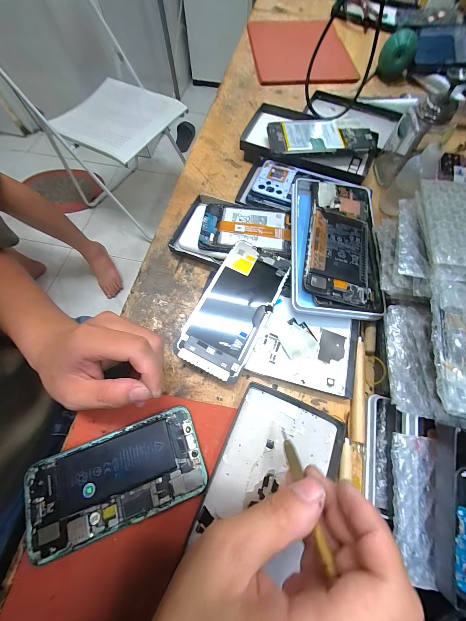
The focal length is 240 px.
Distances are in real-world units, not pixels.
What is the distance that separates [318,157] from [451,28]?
0.436 m

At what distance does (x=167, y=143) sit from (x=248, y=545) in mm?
1429

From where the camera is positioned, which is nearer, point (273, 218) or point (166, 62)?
point (273, 218)

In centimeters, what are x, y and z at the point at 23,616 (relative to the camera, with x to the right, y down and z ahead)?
(-16.3, 23.8, 18.4)

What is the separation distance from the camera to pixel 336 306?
9.91 inches

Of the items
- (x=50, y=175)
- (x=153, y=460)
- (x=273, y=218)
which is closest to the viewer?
(x=153, y=460)

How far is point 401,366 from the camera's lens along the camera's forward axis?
196mm

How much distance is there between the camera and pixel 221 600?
10.6 cm

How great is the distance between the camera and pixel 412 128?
29.5 cm

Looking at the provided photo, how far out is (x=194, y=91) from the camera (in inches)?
59.19

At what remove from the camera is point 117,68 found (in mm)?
844

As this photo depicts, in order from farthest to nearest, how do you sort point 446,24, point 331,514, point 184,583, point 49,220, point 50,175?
point 50,175 → point 49,220 → point 446,24 → point 331,514 → point 184,583

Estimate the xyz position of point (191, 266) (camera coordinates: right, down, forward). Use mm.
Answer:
(-53, -57, 304)

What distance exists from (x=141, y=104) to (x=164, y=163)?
1.759ft

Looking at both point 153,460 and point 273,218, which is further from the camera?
point 273,218

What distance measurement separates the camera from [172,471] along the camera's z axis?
21.3 cm

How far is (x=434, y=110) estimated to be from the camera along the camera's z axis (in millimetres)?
271

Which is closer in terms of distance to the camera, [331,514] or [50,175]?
[331,514]

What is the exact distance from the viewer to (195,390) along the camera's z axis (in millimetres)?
249

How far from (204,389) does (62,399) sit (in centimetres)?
12.3

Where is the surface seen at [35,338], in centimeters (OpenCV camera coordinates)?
(-19.2, 2.8, 23.0)

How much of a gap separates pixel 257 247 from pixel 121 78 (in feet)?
3.484

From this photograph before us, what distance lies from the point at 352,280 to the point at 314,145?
209 millimetres
